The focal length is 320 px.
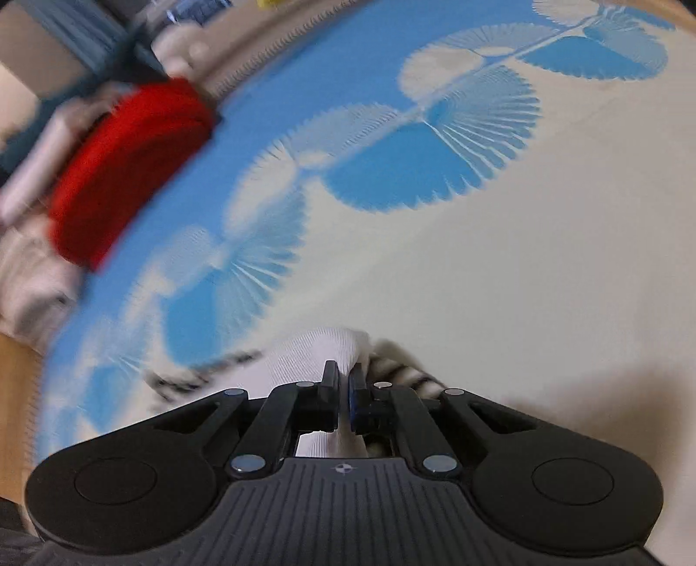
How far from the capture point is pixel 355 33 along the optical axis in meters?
0.600

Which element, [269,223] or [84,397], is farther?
[84,397]

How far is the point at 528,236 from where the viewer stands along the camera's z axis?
0.647ft

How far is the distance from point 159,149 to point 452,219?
71.1 cm

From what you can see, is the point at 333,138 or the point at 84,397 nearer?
the point at 333,138

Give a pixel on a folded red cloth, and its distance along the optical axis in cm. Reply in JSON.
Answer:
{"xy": [130, 173], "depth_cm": 63.1}

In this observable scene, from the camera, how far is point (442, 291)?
0.216 metres

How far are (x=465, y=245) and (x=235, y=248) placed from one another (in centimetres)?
27.8

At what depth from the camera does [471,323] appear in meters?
0.195

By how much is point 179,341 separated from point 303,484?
0.378 m

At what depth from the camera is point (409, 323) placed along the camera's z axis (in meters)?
0.219

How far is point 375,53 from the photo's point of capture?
0.473 metres

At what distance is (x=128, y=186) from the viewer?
0.655 m

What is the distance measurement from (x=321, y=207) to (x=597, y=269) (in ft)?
0.860

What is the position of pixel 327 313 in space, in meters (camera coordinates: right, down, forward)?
(-0.015, 0.016, 0.262)

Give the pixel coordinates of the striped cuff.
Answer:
(404, 370)

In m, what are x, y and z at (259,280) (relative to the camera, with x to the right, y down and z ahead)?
(-0.091, -0.014, 0.333)

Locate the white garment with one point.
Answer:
(322, 348)

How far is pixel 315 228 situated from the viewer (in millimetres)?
321

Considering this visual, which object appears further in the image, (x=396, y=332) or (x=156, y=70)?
(x=156, y=70)
